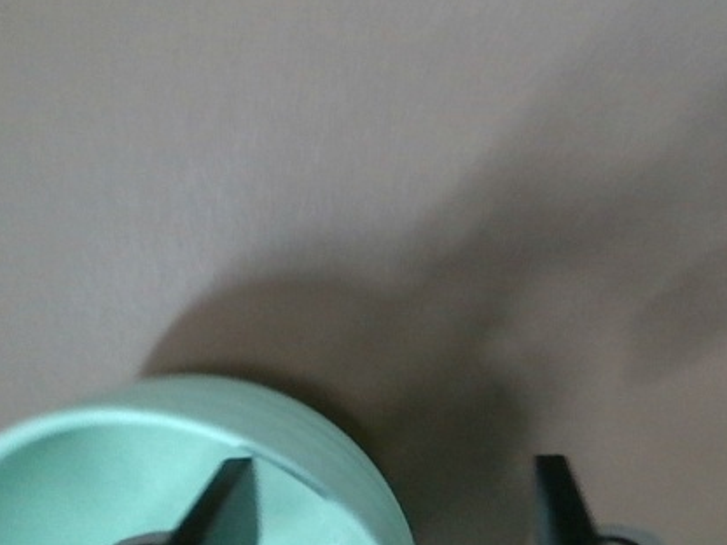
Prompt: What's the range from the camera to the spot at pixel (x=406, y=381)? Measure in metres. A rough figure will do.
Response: 0.21 metres

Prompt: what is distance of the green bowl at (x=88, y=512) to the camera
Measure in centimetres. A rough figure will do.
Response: 20 centimetres

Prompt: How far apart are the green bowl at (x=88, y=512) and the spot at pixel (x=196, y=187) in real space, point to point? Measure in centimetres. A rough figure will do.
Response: 10 centimetres

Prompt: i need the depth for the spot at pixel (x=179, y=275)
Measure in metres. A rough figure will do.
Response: 0.21 metres

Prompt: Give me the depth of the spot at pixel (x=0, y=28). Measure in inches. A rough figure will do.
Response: 8 inches

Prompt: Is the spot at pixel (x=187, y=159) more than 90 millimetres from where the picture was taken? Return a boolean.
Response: True

